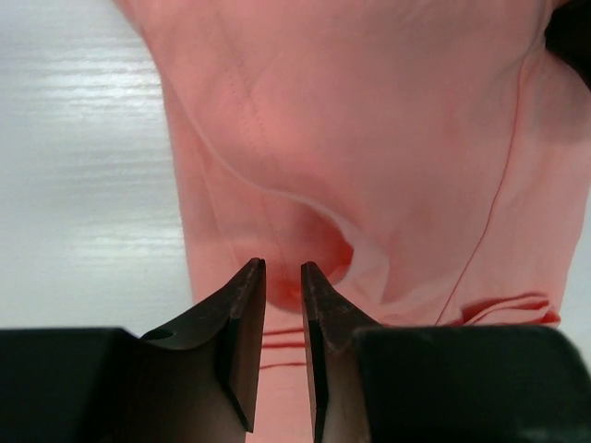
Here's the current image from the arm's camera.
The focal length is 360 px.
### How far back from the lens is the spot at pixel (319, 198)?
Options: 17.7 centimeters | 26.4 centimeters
17.7 centimeters

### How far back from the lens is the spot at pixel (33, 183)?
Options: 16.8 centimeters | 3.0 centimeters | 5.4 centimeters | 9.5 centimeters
16.8 centimeters

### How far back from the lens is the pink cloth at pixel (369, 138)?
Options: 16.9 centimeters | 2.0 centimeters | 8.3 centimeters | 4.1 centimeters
16.9 centimeters

